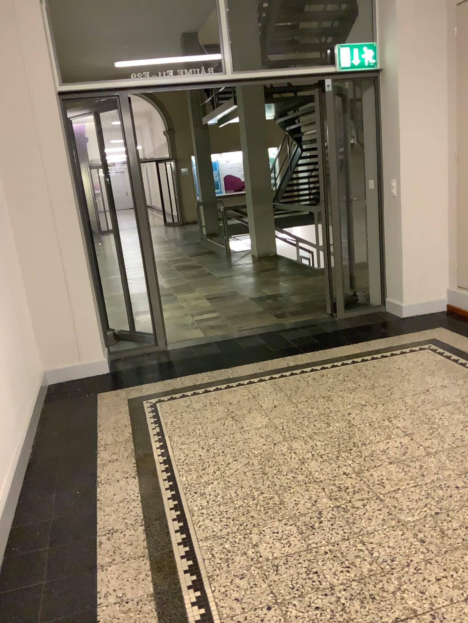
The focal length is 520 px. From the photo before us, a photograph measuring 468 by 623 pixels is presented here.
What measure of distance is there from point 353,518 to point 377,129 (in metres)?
3.50

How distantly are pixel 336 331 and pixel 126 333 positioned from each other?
1.94 metres

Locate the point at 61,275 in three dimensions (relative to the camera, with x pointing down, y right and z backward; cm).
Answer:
(-22, -130, -390)

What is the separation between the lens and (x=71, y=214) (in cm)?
384

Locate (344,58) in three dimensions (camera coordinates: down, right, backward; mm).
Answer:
(-2127, 955, -4461)

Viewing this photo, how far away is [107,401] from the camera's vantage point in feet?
11.7

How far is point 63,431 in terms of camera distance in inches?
124

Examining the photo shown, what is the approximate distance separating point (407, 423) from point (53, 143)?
2968 millimetres

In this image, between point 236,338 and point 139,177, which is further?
point 236,338

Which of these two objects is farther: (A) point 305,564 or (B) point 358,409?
(B) point 358,409

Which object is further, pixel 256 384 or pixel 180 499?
pixel 256 384

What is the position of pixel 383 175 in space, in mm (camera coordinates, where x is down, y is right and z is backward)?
(-1143, 1321, -4562)

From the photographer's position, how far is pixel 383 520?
2084mm

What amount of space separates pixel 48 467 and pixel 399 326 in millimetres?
3008

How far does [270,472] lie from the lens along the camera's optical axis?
2.52 m

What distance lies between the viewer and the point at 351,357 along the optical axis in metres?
3.87

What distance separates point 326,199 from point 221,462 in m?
2.88

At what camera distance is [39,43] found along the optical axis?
3.47m

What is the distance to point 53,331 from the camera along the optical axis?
397 cm

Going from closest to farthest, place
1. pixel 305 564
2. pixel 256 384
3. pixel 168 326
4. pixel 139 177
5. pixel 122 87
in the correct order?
pixel 305 564 → pixel 256 384 → pixel 122 87 → pixel 139 177 → pixel 168 326

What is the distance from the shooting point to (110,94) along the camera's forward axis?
3.98 m

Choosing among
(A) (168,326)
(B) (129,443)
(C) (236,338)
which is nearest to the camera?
(B) (129,443)

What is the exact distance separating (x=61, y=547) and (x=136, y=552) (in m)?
0.33
